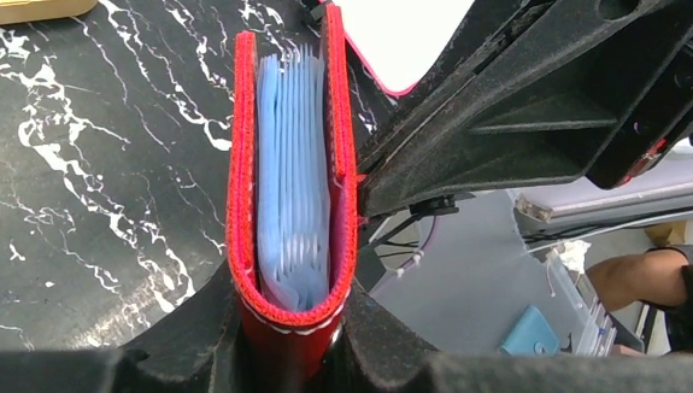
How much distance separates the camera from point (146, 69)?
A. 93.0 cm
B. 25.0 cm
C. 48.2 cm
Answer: C
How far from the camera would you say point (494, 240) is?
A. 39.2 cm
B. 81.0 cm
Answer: B
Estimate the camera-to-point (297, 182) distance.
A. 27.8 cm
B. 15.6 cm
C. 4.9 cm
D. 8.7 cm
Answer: D
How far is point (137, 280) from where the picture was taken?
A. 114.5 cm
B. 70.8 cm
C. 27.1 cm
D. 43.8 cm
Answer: D
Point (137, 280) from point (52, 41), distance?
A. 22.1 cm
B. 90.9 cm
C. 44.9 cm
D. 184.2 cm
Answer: A
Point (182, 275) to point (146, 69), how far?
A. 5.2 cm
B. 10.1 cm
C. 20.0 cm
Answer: C
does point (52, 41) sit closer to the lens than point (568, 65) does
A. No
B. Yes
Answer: A
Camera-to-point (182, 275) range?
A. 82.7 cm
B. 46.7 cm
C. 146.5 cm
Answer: B
